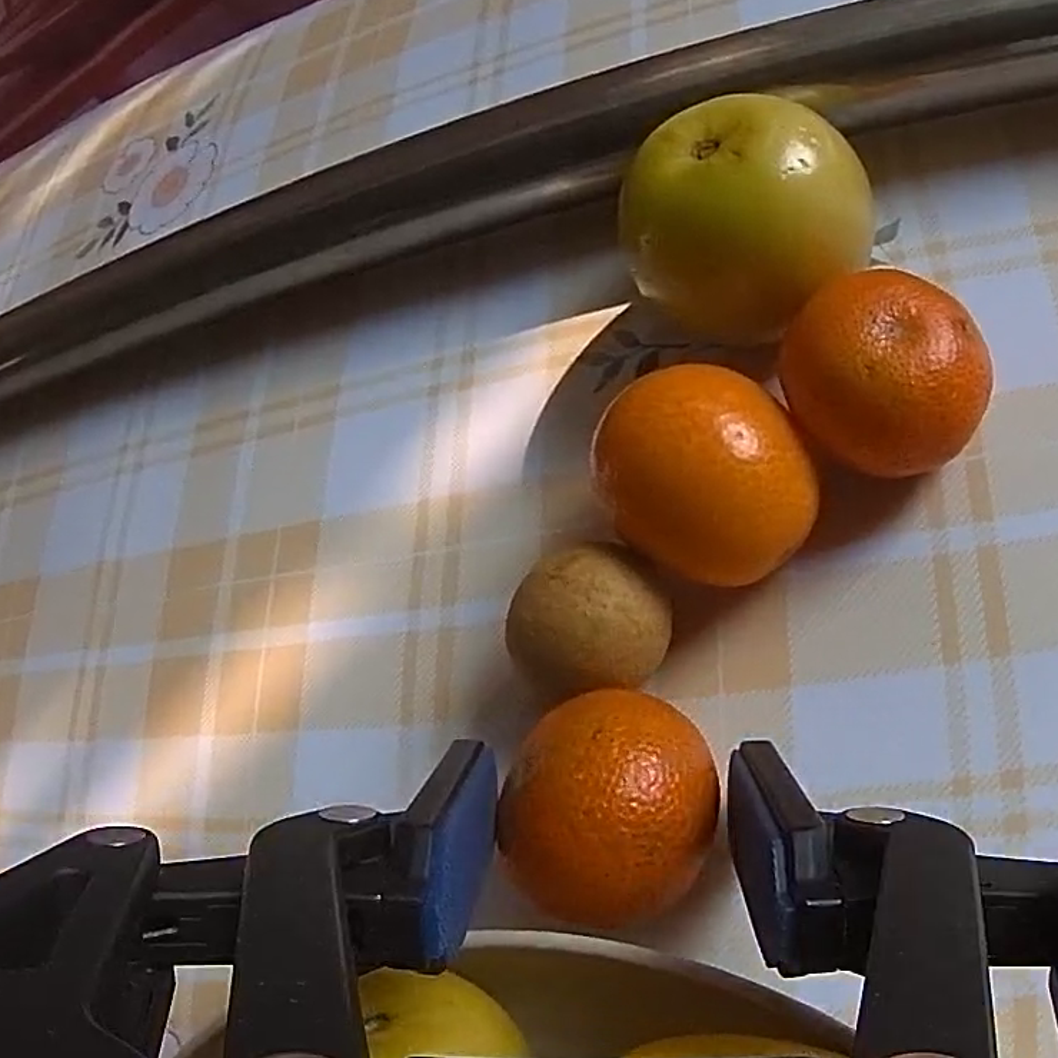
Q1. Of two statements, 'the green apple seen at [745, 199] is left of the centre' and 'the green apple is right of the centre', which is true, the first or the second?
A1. the second

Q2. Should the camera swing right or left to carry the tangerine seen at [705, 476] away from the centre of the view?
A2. left

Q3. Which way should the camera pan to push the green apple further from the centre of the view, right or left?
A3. left

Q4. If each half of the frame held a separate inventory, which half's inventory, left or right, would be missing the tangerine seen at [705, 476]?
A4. left

